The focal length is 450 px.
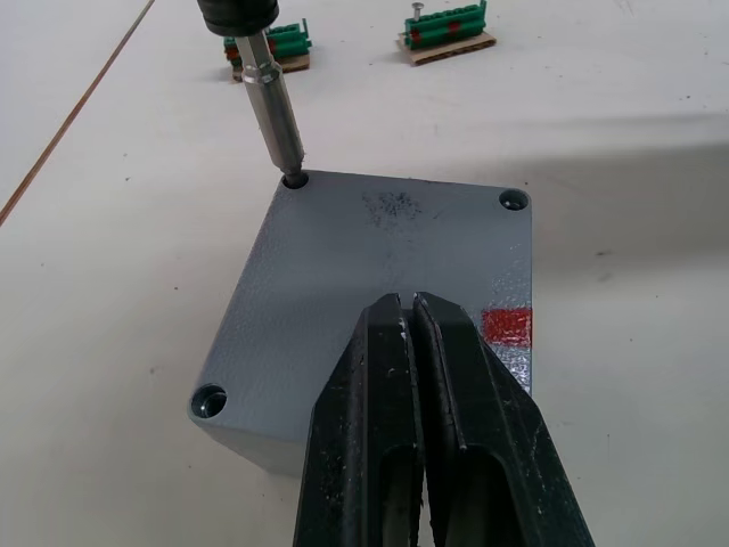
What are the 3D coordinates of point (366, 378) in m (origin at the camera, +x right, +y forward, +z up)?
(0.000, 0.069, -0.017)

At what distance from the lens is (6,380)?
159mm

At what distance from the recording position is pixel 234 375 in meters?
0.098

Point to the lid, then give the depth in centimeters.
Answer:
[376,274], 11.1 centimeters

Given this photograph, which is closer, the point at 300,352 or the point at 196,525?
the point at 300,352

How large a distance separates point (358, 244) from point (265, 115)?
3.8 cm

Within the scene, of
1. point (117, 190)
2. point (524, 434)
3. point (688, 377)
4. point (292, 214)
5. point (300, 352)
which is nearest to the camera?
point (524, 434)

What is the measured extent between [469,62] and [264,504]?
0.238 m

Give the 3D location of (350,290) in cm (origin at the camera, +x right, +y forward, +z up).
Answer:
(-0.4, 10.8, -0.5)

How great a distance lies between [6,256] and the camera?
190 mm

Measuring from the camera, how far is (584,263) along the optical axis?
174 mm

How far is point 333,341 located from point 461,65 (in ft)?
0.680

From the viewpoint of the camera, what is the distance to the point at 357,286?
0.358 feet

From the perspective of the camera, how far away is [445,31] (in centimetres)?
25.2

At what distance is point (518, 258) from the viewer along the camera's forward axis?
11.2 centimetres

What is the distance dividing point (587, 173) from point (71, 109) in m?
0.268

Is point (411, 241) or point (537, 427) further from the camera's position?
point (411, 241)

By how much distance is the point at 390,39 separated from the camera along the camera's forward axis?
0.265 metres
